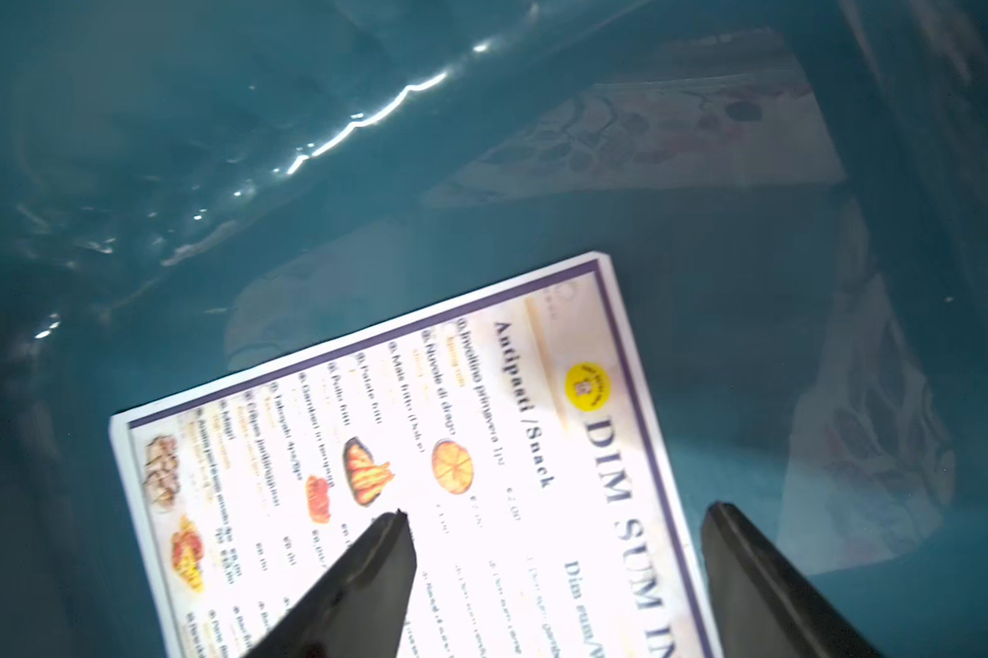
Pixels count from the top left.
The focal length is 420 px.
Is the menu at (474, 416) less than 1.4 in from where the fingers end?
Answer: nope
